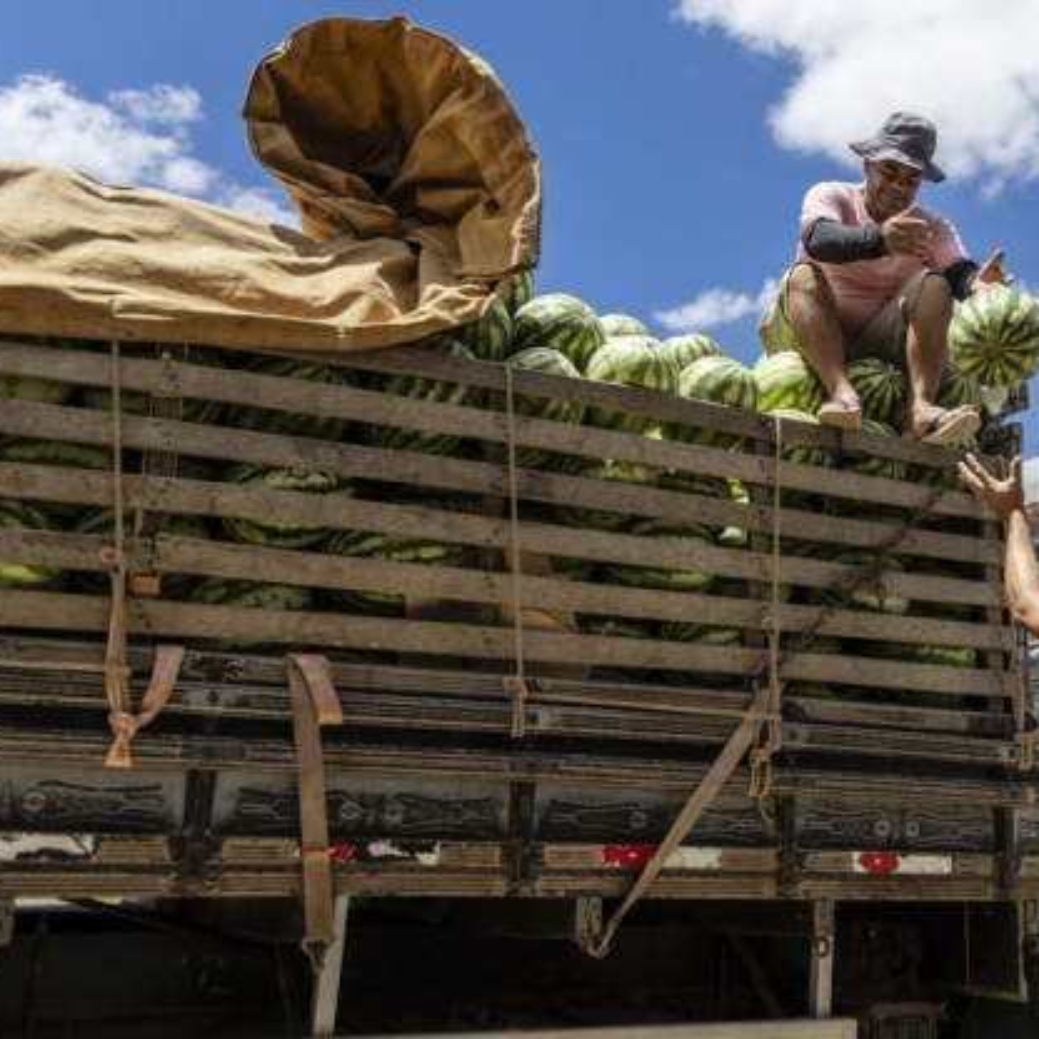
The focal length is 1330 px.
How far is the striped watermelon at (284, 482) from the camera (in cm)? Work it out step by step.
Opposite edges: (231, 477), (351, 493)
Physical size ~ 29.0 cm
Size in pixels = sqrt((351 - 231)**2 + (493 - 477)**2) = 121 px
Distance from the camera = focal length * physical size / size in pixels = 1330 * 29.0 / 121 = 318.8 cm
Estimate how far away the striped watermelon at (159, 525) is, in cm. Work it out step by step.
Opposite edges: (74, 525), (209, 535)
Physical size ~ 31.1 cm
Size in pixels = sqrt((209 - 74)**2 + (535 - 525)**2) = 135 px
Distance from the camera = focal length * physical size / size in pixels = 1330 * 31.1 / 135 = 306.4 cm
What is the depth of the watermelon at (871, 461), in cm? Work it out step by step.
Opposite edges: (841, 464), (906, 464)
Physical size ~ 20.4 cm
Size in pixels = 906 - 841 = 65 px
Distance from the camera = focal length * physical size / size in pixels = 1330 * 20.4 / 65 = 417.4 cm
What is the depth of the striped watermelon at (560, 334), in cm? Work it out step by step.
Opposite edges: (513, 335), (606, 334)
Physical size ~ 28.6 cm
Size in pixels = sqrt((606 - 513)**2 + (335 - 334)**2) = 93 px
Distance from the camera = focal length * physical size / size in pixels = 1330 * 28.6 / 93 = 409.0 cm
